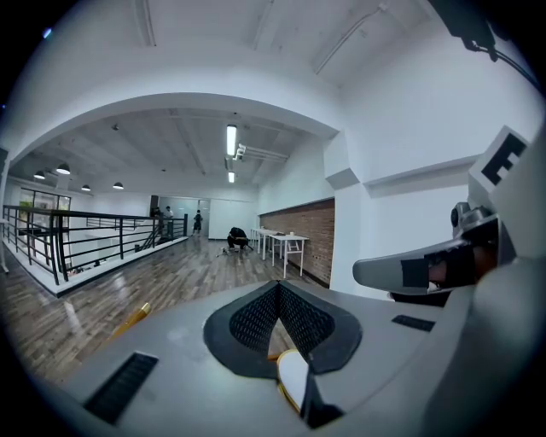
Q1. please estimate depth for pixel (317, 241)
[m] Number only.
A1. 2.21

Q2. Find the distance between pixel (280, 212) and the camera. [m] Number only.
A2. 4.02

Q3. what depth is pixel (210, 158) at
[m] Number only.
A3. 4.29

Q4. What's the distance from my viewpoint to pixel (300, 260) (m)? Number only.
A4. 2.70

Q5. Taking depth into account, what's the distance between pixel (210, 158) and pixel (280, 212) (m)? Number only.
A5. 3.33

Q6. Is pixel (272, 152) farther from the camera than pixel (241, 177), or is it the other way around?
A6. pixel (241, 177)

